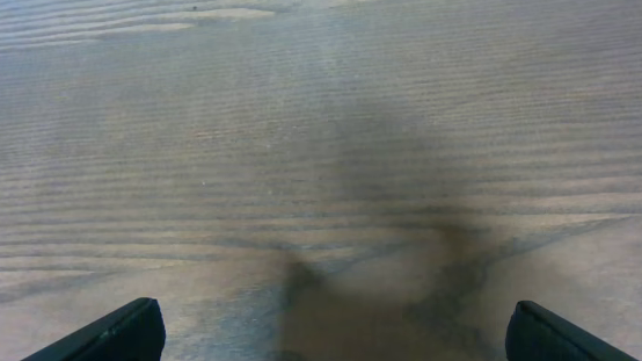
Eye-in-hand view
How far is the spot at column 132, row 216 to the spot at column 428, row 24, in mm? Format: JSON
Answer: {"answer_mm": 217}
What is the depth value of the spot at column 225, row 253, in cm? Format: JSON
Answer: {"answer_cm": 19}
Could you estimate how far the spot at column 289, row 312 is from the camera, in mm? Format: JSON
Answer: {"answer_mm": 174}
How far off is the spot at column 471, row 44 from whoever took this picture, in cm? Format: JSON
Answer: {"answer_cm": 23}
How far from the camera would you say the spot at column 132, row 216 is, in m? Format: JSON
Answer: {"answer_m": 0.21}
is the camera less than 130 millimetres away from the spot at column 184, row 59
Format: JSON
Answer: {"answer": false}
